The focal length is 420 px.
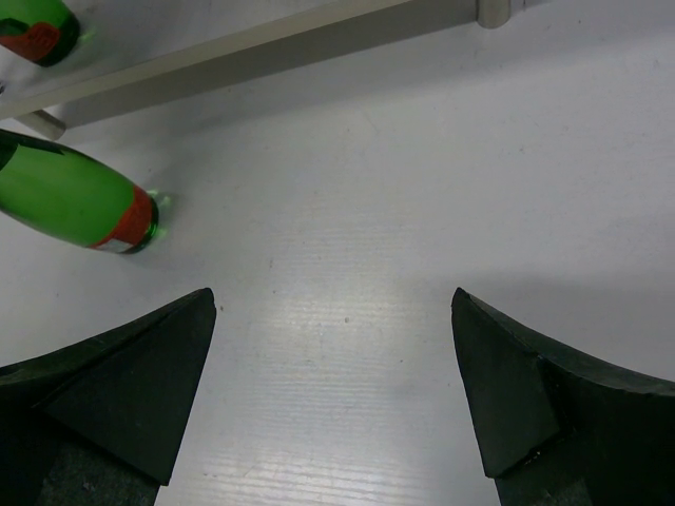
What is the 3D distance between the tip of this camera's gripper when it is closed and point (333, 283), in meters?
0.141

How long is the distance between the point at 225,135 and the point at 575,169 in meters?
0.279

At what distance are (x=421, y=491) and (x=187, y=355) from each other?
17.6 cm

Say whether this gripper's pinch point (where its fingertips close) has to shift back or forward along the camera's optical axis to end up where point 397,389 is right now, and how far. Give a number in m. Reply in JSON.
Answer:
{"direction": "forward", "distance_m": 0.106}

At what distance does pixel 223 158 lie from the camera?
1.181ft

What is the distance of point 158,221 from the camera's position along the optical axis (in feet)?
1.189

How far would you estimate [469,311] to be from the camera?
0.127 m

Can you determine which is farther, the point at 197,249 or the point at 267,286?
the point at 197,249

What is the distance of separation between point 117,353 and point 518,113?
0.281 m

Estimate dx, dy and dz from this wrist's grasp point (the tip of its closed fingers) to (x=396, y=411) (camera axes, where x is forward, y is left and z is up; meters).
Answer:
(0.102, -0.035, -0.079)

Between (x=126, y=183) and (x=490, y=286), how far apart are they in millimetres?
284

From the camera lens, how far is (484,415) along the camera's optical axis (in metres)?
0.112

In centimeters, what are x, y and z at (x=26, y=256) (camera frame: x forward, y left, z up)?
(40.8, 31.8, -0.6)

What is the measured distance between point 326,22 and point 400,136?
0.317 ft

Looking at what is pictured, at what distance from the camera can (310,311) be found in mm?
289

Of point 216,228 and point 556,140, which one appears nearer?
point 556,140

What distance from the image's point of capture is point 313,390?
10.69 inches

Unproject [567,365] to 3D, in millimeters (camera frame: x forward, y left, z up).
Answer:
(80, -43, -22)

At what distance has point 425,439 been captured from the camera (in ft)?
0.792

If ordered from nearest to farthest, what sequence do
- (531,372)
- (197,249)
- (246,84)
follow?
(531,372), (197,249), (246,84)

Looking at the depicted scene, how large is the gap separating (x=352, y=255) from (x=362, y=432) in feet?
0.377

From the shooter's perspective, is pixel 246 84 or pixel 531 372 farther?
pixel 246 84

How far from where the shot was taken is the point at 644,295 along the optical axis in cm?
22.7

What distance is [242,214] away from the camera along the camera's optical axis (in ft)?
1.097

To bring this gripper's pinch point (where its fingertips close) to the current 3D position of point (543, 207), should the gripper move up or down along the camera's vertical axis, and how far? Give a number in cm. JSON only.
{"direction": "up", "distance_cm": 4.6}

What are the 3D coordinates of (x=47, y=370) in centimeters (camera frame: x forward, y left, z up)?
(7.7, 5.6, -2.2)

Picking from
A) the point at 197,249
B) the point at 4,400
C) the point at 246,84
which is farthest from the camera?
the point at 246,84
